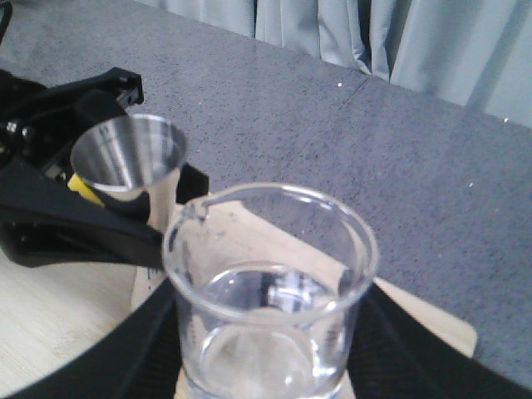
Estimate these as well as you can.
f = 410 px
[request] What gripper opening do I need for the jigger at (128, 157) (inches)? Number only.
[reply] 1.8
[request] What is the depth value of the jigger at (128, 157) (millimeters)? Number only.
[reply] 186
